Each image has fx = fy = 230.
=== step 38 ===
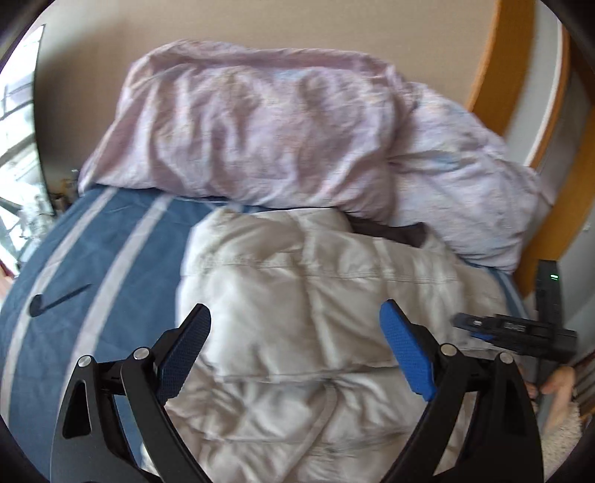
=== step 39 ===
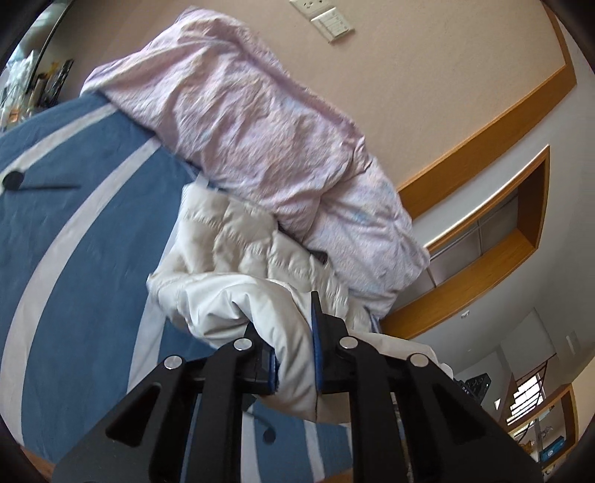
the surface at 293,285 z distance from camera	36.2 cm
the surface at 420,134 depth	59.8 cm
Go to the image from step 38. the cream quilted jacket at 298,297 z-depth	21.2 cm
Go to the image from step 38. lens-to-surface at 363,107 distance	33.7 cm
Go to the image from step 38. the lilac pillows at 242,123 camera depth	32.2 cm
